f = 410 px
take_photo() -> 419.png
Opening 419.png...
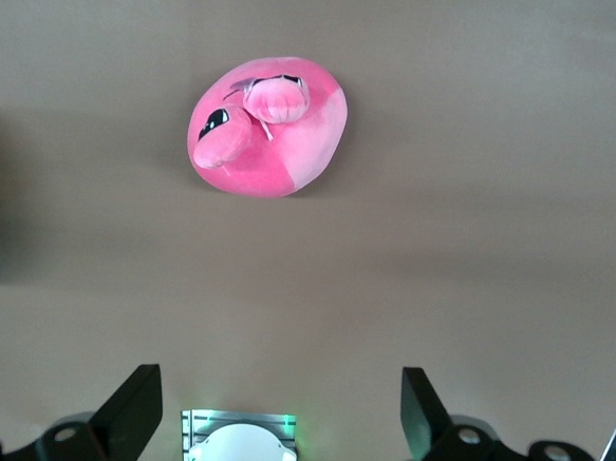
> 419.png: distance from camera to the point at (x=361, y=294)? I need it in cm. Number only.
62.1
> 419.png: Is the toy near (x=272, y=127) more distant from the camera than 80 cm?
No
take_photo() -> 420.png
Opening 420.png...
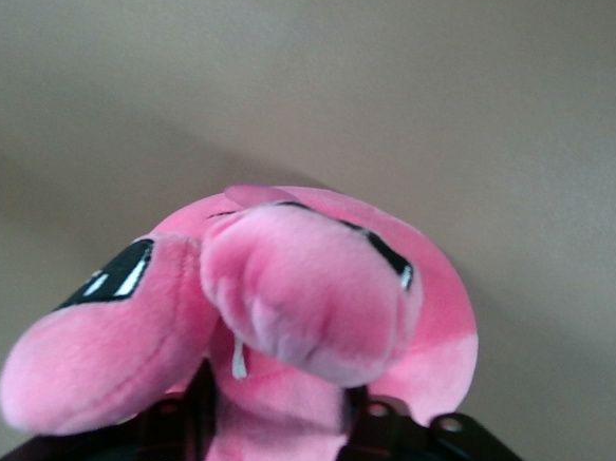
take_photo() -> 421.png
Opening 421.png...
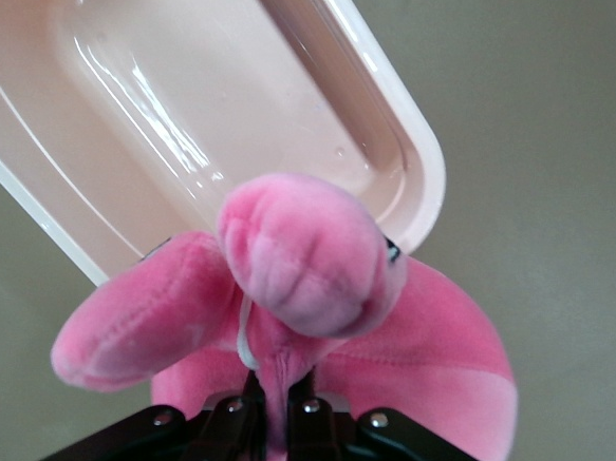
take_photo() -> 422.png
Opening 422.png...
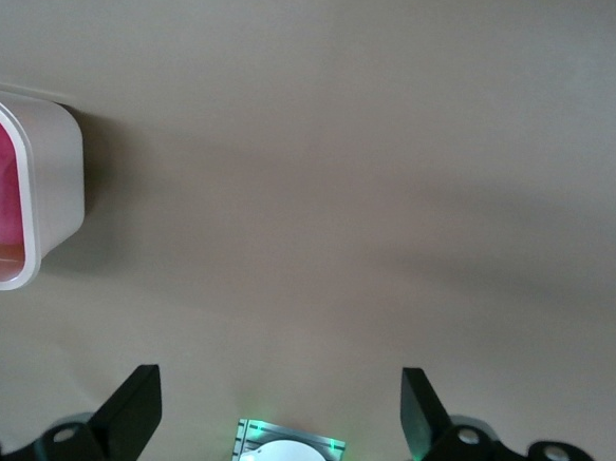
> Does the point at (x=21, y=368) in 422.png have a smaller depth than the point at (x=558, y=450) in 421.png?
No
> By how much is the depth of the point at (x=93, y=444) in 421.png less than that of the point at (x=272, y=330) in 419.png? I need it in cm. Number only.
54.1
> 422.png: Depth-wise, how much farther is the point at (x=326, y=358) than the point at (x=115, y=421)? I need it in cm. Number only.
54.6
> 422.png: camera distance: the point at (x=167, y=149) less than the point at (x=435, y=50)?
No
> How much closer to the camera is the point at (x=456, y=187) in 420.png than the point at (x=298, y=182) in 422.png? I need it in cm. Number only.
31.4
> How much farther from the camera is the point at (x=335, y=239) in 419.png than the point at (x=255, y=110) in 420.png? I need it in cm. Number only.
33.7
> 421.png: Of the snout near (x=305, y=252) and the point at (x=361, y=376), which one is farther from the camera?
point at (x=361, y=376)
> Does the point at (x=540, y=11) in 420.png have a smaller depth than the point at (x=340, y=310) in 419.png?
Yes
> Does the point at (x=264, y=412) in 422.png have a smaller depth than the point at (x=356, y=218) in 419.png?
No
